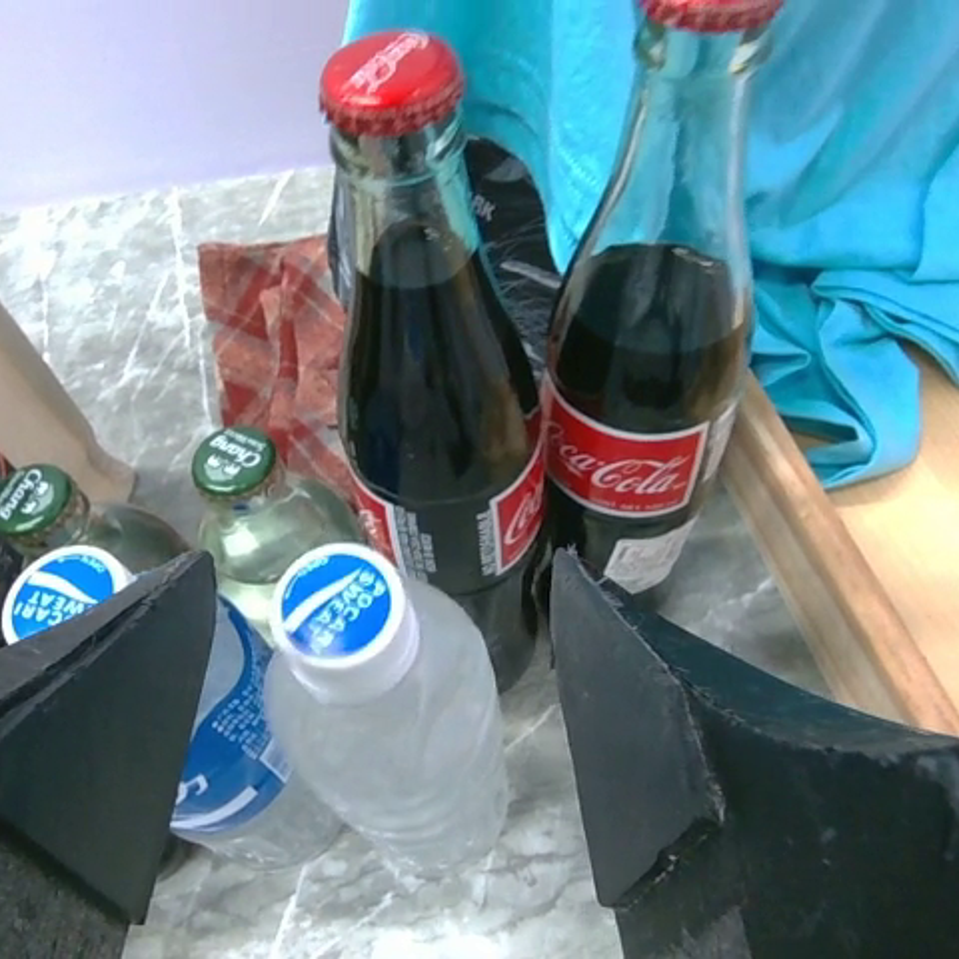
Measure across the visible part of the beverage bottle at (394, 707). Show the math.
True span ≈ 6.2 cm
Opposite edges: (270, 720), (497, 698)
Span in the image = √((497 − 270)² + (720 − 698)²) = 228 px
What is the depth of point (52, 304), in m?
0.555
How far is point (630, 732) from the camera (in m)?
0.094
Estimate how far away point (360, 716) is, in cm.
18.6
